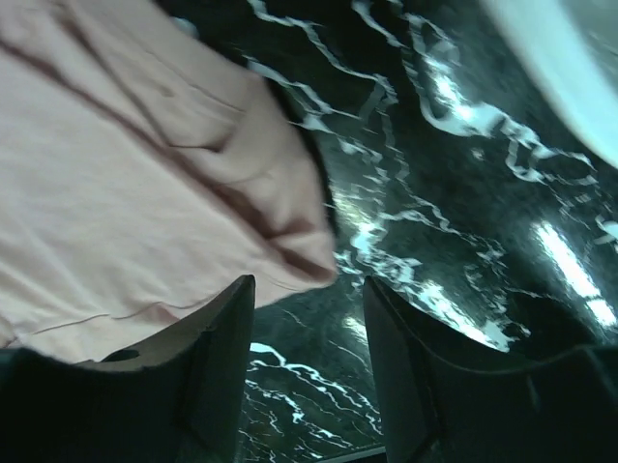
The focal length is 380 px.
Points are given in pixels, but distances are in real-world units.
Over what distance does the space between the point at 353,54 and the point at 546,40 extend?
7.5 cm

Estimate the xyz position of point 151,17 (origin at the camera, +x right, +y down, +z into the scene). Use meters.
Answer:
(-0.066, -0.090, 0.160)

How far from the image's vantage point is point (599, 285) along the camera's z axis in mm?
212

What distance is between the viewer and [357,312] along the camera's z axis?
254mm

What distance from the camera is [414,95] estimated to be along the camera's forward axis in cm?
16.5

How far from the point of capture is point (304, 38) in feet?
0.519

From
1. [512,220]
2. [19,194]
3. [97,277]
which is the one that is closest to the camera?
[512,220]

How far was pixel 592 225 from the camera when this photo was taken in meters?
0.190

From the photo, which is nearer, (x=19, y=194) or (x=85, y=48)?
(x=85, y=48)

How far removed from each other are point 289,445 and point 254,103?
36.1 centimetres

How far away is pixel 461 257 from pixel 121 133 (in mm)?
193

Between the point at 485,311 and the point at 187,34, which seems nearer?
the point at 187,34

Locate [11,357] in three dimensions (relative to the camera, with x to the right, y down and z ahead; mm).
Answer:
(-28, 12, 35)

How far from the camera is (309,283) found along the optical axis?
203mm

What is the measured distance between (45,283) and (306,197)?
0.664 feet

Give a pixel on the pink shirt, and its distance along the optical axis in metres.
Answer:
[125, 193], 0.211 metres

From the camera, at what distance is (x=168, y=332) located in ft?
0.302

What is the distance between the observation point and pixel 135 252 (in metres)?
0.236
